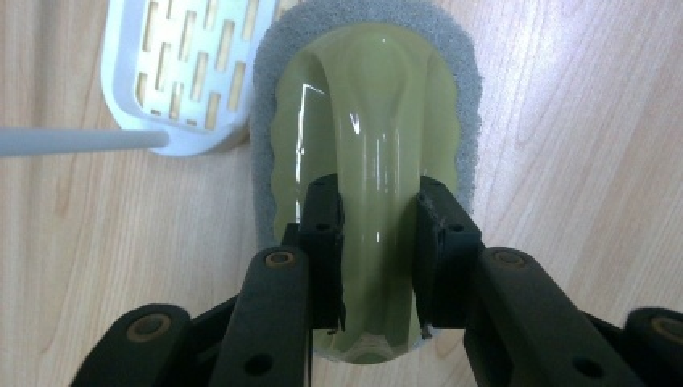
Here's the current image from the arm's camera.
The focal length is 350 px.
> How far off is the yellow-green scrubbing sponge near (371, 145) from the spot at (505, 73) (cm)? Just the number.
10.5
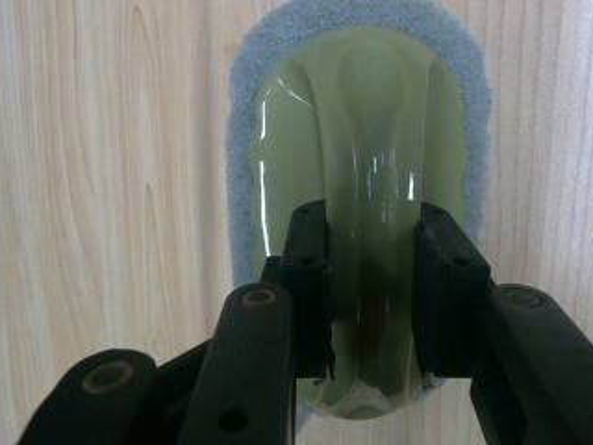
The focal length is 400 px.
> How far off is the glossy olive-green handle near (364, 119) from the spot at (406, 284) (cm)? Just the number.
4.1
